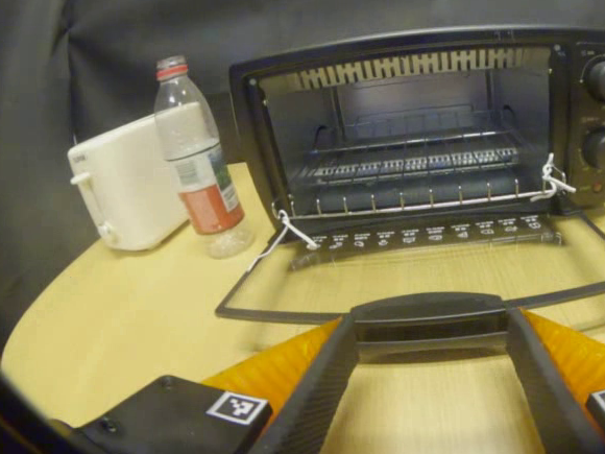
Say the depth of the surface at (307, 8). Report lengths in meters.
About 0.483 m from the camera.
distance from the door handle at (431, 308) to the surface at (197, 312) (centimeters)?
21.7 cm
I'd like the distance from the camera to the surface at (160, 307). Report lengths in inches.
Maybe 12.4 in.
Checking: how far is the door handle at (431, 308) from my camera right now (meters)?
I'd say 0.155 m.
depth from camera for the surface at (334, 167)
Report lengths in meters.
That's 0.390 m.
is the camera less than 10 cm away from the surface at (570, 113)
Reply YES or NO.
NO
